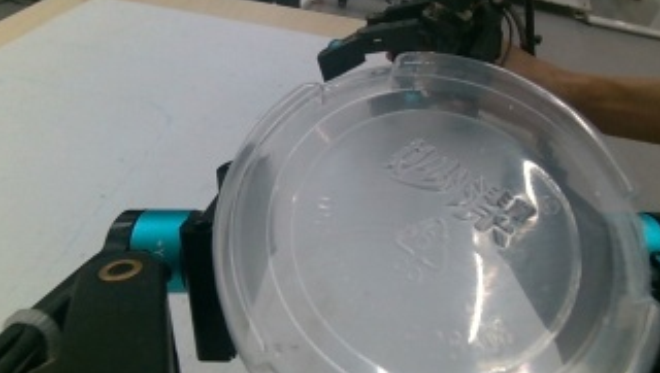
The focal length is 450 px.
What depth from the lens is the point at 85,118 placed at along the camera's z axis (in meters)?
0.365

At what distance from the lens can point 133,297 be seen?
0.065 m

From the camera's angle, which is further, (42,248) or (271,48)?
(271,48)

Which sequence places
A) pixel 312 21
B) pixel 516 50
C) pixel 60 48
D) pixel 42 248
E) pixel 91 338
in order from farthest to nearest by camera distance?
pixel 312 21 → pixel 60 48 → pixel 516 50 → pixel 42 248 → pixel 91 338

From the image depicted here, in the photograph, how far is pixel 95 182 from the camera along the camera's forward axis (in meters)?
0.313

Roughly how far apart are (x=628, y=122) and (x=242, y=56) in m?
0.363

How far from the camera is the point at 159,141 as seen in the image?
13.90 inches

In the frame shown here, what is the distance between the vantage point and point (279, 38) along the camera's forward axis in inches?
20.20

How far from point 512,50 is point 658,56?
2.803 meters

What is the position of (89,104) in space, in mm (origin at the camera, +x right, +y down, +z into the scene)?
(-201, -69, 380)

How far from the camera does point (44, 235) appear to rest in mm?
276

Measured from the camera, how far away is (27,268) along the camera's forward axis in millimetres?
258

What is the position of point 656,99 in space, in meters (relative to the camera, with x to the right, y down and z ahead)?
(0.258, -0.068, 0.341)

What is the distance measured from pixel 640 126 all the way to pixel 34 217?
0.447 meters

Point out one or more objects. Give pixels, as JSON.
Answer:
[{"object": "clear plastic lid", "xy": [430, 254]}]

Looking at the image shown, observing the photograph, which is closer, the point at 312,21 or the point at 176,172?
the point at 176,172

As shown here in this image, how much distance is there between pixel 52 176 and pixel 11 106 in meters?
0.102

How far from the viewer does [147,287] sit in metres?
0.068
